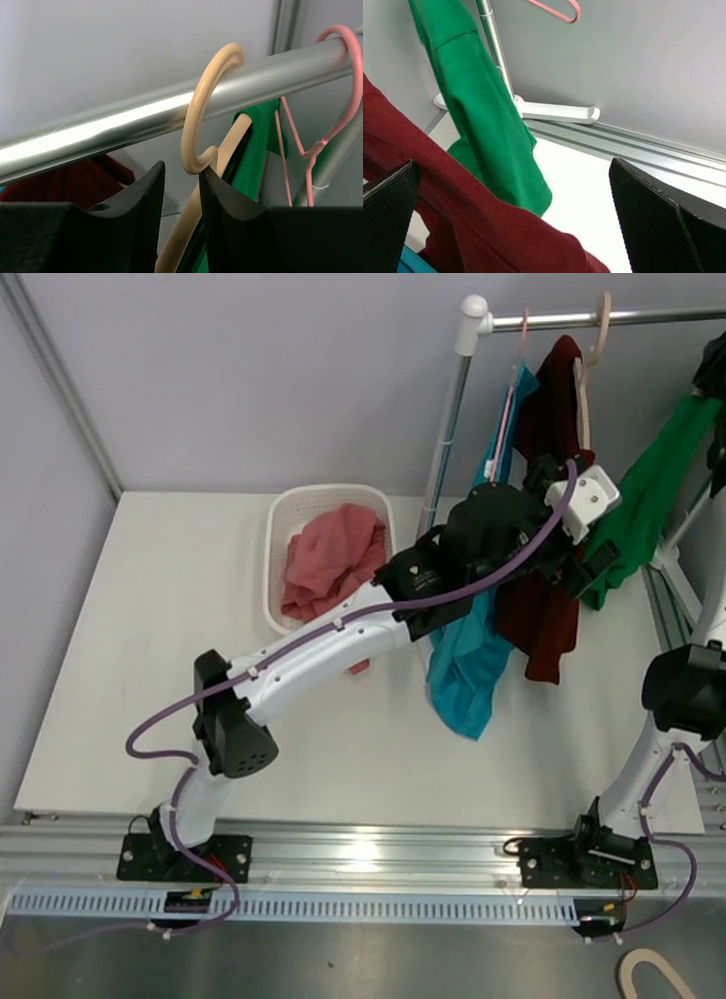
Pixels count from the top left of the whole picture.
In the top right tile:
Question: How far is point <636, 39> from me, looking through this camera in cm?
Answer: 51.1

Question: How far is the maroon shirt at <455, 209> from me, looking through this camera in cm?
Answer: 14.6

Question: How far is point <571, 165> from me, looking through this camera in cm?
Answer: 60.9

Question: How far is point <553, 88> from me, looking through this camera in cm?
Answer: 69.4

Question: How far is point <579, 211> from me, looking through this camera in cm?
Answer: 55.1

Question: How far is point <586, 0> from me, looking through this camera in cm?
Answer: 50.0

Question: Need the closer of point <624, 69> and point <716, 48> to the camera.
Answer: point <716, 48>

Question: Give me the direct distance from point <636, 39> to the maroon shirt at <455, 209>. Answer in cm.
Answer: 44.6

